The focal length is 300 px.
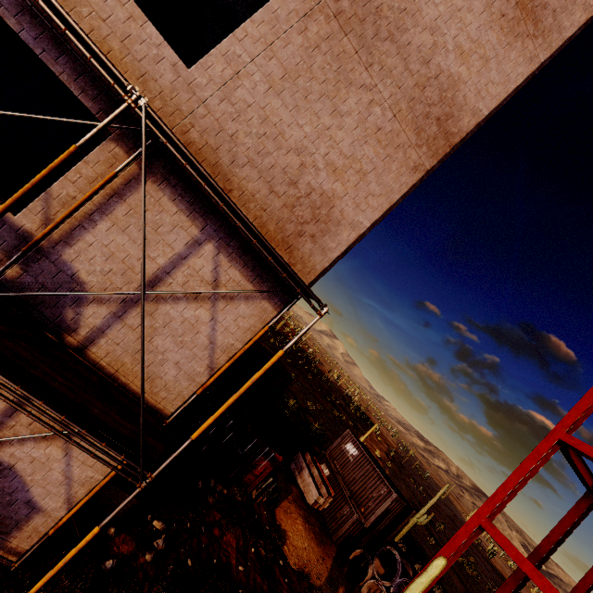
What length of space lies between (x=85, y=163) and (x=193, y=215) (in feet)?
6.39

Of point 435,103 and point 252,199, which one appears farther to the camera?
point 435,103

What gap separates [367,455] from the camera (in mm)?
20531

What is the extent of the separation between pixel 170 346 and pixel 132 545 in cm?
683

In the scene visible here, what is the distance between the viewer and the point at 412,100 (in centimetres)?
658

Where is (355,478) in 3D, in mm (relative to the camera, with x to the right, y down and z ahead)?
(3950, 12224, 19906)

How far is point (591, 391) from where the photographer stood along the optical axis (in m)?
10.6

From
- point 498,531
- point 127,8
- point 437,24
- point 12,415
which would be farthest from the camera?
point 498,531

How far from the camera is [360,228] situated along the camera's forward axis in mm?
6805

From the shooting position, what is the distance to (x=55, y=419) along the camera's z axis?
14.0 ft

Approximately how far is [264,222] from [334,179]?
182 cm

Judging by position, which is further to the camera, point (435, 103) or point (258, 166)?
point (435, 103)

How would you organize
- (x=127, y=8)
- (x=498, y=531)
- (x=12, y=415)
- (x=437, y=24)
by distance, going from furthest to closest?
(x=498, y=531), (x=437, y=24), (x=12, y=415), (x=127, y=8)

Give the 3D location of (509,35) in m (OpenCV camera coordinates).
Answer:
(4.95, -6.07, 6.90)

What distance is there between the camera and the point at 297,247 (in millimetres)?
6508

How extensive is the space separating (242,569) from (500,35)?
59.0ft

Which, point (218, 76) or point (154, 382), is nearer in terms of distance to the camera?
point (218, 76)

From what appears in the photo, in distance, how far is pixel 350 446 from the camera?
2195 centimetres

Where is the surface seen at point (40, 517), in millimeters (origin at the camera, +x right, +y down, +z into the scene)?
(-5289, 4562, 6121)

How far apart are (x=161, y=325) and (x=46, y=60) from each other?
4.81 meters

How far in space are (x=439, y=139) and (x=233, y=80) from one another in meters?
4.73

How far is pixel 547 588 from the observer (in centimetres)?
802

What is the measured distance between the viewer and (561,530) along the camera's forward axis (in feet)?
37.5
